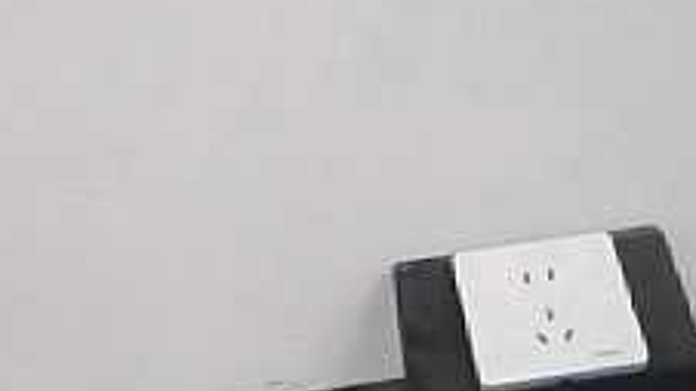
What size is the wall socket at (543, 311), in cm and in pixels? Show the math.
Real size ≈ 8.5 cm
Endpoints: (467, 323), (632, 299)
Size in pixels = √((632 - 467)² + (323 - 299)²) = 167 px
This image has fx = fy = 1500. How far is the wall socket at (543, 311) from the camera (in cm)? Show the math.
Depth = focal length · real size / size in pixels = 1500 · 8.5 / 167 = 76.3 cm
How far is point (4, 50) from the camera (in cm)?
74.7
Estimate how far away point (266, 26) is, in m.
0.756
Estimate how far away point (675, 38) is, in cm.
77.8
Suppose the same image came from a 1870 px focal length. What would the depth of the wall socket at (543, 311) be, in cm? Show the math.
Depth = focal length · real size / size in pixels = 1870 · 8.5 / 167 = 95.2 cm
